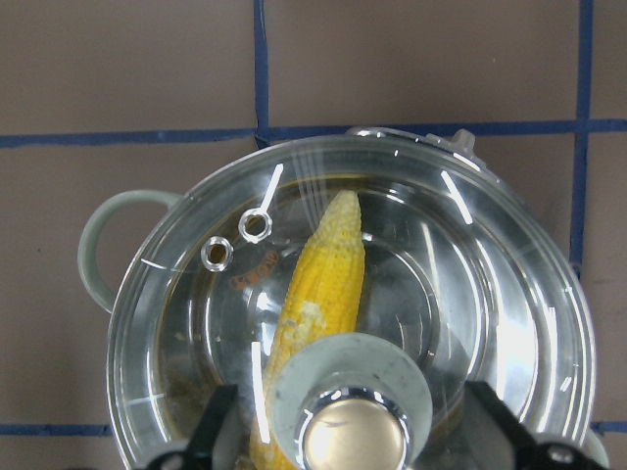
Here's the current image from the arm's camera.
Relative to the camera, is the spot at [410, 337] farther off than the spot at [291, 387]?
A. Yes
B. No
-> A. Yes
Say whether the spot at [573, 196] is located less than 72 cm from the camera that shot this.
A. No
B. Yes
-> B. Yes
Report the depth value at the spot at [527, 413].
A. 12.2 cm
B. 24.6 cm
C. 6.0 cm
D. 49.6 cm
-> B. 24.6 cm
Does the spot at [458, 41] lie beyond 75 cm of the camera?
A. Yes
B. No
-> B. No
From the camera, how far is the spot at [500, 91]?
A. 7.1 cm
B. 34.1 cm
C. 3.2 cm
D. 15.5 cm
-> B. 34.1 cm
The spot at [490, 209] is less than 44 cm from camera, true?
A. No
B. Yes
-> B. Yes
